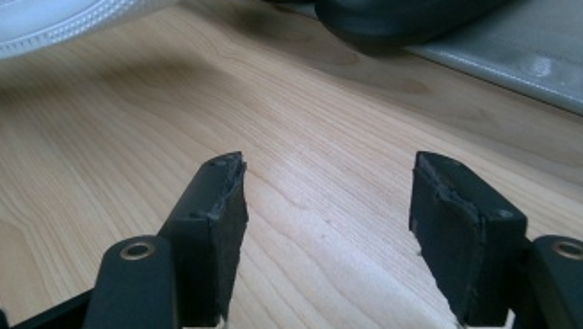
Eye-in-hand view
### Looking at this photo, what's the depth of the spot at [466, 128]? Report lengths in inches.
7.5in or so.

### How far does the camera sit from the spot at [274, 150]? Report lengths in inches.
Depth: 8.4in.

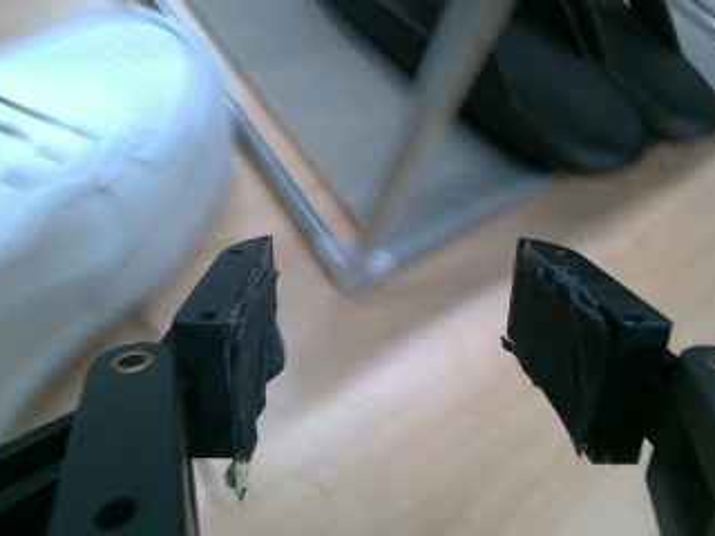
### Looking at this photo, what's the depth of the spot at [253, 27]? Report lengths in inches.
11.8in or so.

### How far does the camera sit from the spot at [492, 211]? Report lengths in inches.
Depth: 10.5in.

